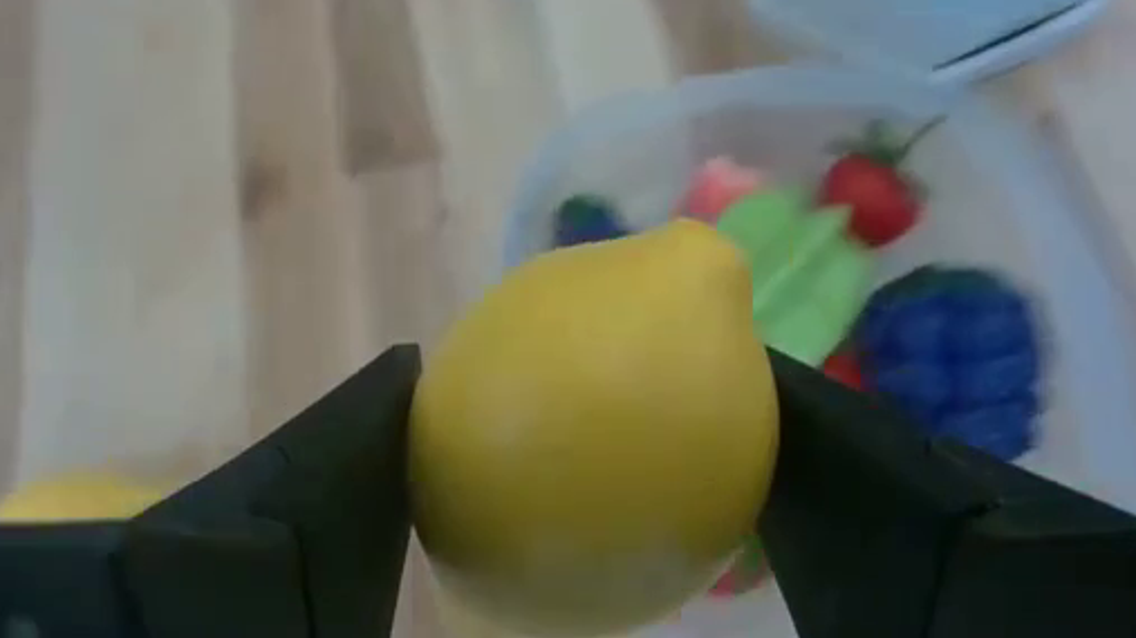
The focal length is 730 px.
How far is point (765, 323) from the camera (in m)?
0.201
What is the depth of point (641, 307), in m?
0.074
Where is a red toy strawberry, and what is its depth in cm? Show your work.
Location: (868, 184)
Opposite edges: (832, 165), (917, 184)
Span in the image = sqrt((917 - 832)^2 + (184 - 165)^2) = 87 px
Real span: about 2.7 cm
Depth = focal length * real span / span in the image = 730 * 2.7 / 87 = 22.7 cm
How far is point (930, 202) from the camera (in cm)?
23.0
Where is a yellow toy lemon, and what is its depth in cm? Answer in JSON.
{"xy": [594, 444], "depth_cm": 7.1}
